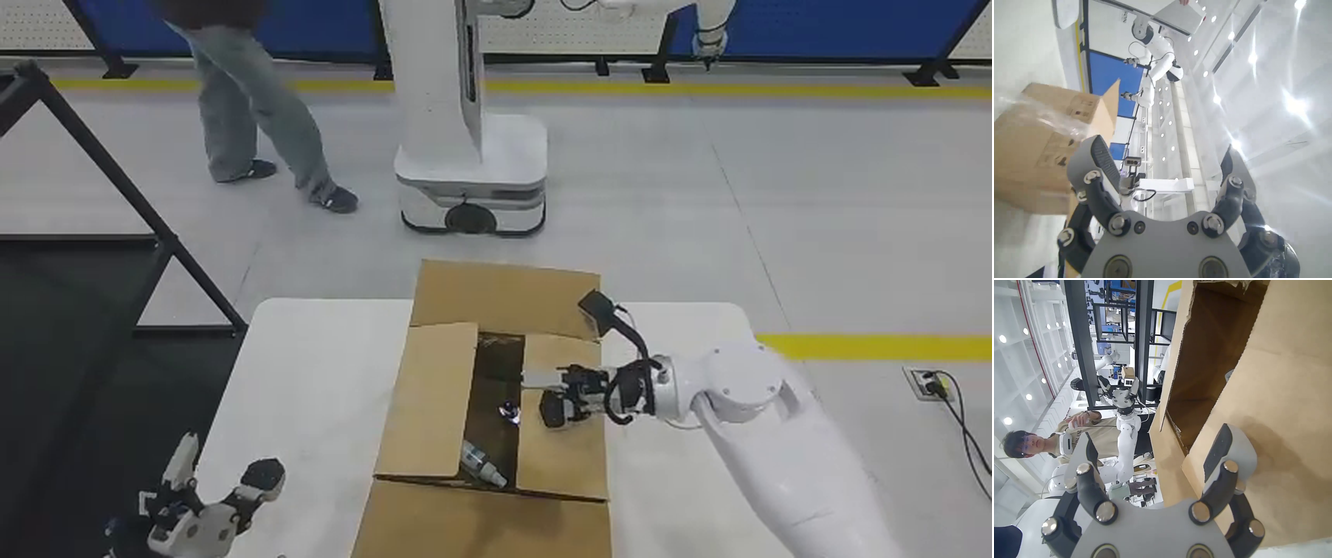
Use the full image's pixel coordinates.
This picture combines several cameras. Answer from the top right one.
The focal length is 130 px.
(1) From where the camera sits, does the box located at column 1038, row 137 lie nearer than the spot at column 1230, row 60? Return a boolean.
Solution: True
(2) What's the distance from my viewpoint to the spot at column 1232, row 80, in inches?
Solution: 231.1 inches.
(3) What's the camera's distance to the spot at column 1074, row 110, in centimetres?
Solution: 26.6 centimetres.
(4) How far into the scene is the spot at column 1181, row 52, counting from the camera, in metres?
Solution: 9.353 metres.
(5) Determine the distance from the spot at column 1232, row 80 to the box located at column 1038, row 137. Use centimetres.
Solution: 715.7 centimetres.
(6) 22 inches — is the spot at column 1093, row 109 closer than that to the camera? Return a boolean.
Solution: True
